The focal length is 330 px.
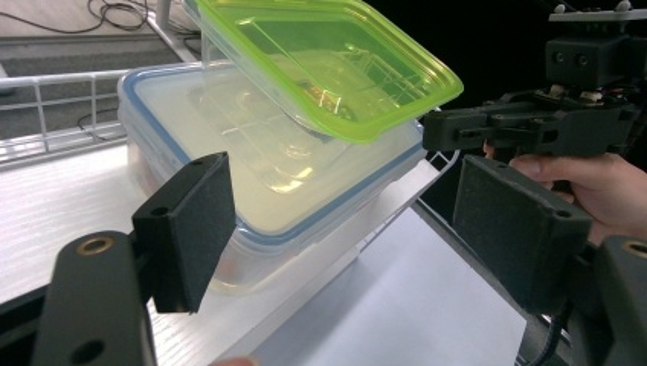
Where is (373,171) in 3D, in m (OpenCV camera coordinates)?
(0.031, -0.007, 0.209)

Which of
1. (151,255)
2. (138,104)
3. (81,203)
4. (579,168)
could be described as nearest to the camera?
(151,255)

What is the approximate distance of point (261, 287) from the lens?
0.653 ft

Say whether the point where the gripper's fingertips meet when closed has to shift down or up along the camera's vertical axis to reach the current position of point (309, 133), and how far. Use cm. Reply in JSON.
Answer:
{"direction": "up", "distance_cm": 2.6}

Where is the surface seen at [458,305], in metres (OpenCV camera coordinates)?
(0.220, 0.200, 0.539)

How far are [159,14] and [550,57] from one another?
76.36 inches

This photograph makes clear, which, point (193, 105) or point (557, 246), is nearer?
point (557, 246)

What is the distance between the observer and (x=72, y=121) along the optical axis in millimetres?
1206

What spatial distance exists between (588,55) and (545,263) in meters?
0.222

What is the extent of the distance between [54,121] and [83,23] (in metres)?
0.707

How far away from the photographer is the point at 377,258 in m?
0.530

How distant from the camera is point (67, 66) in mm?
1369

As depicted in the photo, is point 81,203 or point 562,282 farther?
point 81,203

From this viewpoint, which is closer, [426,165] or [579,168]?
[579,168]

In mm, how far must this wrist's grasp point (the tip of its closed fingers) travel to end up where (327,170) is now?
83

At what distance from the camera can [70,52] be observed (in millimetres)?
1428

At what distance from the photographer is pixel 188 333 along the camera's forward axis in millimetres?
167

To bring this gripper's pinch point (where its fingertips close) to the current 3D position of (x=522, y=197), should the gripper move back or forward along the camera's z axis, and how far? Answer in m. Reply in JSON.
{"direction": "back", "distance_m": 0.029}

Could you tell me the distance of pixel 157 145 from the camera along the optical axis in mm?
150

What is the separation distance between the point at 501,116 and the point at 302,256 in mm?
167

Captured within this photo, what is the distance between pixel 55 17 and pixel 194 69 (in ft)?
6.247

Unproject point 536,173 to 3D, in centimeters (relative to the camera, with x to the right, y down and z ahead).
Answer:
(14.7, -0.7, 22.8)

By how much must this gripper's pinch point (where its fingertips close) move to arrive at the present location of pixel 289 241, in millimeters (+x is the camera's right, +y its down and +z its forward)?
(-20, 31, 44)

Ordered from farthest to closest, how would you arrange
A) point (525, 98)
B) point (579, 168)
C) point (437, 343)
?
point (437, 343) → point (525, 98) → point (579, 168)

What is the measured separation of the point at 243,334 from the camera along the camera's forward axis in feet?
0.583

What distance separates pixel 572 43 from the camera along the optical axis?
23.1cm

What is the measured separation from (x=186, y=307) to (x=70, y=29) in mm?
1979
